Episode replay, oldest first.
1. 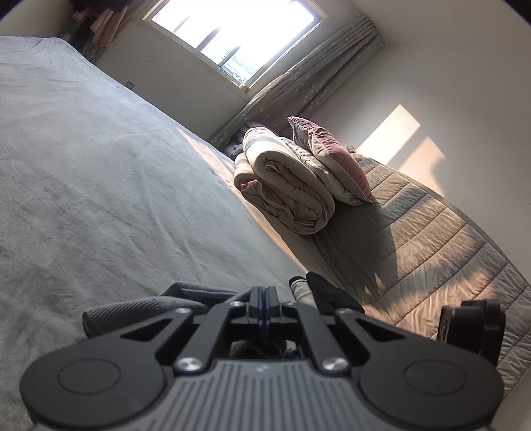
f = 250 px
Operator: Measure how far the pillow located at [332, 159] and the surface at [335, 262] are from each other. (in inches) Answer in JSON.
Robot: {"answer_in": 18.7}
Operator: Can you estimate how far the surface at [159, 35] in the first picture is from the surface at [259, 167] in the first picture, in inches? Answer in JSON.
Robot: {"answer_in": 76.4}
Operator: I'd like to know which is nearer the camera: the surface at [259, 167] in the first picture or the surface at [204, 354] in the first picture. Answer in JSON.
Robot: {"answer": "surface at [204, 354] in the first picture"}
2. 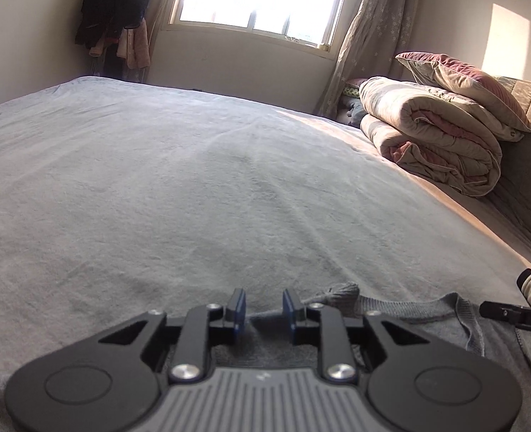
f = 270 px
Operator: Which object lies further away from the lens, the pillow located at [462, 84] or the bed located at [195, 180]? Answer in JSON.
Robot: {"answer": "pillow"}
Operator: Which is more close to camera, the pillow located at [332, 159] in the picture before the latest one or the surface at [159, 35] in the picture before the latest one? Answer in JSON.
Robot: {"answer": "pillow located at [332, 159] in the picture before the latest one"}
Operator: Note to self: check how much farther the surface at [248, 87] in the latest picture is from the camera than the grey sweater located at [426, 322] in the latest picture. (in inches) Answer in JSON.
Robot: {"answer_in": 72.6}
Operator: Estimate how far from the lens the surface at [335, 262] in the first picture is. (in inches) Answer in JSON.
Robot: {"answer_in": 44.3}
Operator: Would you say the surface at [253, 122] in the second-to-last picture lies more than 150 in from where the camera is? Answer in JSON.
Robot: {"answer": false}
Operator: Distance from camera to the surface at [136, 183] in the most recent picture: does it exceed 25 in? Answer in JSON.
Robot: {"answer": false}
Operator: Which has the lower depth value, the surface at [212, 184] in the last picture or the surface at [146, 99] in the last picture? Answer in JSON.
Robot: {"answer": "surface at [212, 184] in the last picture"}
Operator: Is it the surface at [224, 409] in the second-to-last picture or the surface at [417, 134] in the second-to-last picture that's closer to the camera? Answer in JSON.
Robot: {"answer": "surface at [224, 409] in the second-to-last picture"}
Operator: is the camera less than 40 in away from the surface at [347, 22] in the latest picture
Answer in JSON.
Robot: {"answer": false}
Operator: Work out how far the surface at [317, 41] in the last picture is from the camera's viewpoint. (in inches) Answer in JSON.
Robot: {"answer_in": 77.7}
